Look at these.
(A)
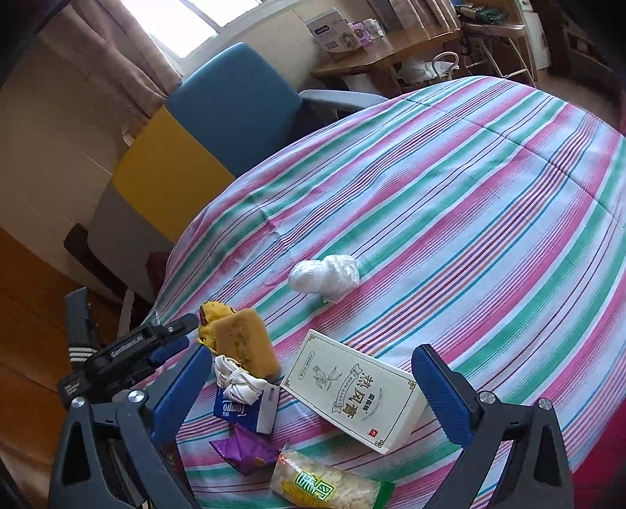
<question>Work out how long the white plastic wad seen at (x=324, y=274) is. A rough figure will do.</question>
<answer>0.07 meters</answer>
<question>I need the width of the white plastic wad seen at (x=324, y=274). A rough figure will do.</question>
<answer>0.04 meters</answer>
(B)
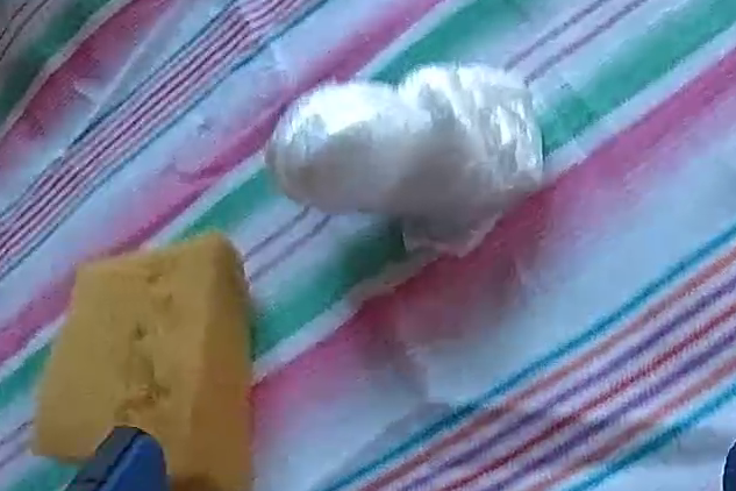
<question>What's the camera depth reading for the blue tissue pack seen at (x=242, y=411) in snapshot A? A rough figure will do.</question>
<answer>0.20 meters</answer>
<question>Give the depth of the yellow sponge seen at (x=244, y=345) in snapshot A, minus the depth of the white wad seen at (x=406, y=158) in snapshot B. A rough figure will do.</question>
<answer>0.05 meters</answer>
